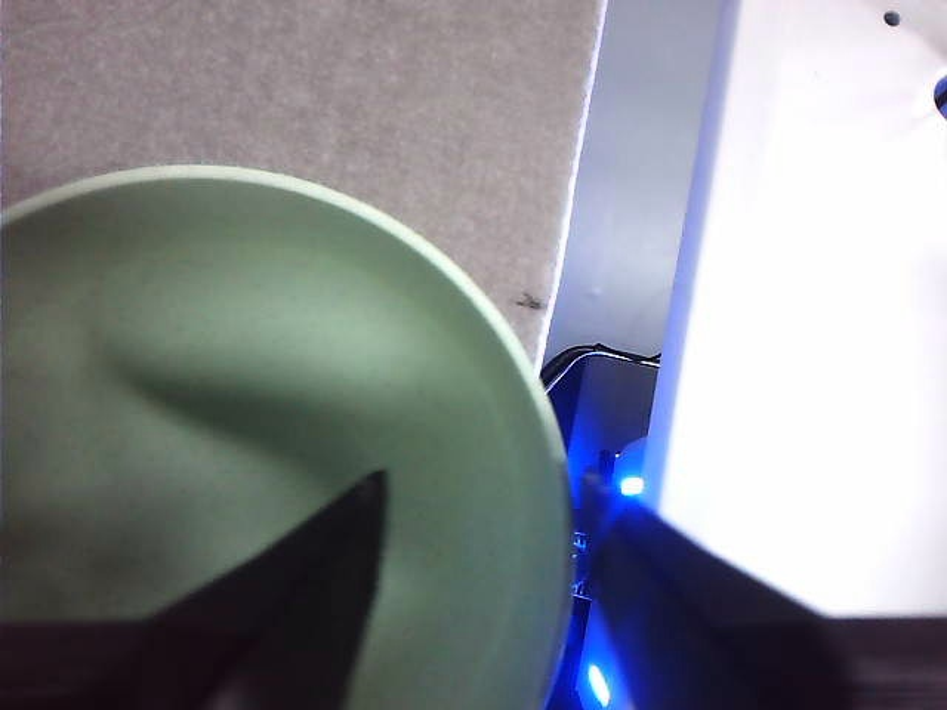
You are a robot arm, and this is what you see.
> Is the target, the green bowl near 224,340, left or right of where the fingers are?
left
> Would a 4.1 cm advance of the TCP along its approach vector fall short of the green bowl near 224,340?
Yes.
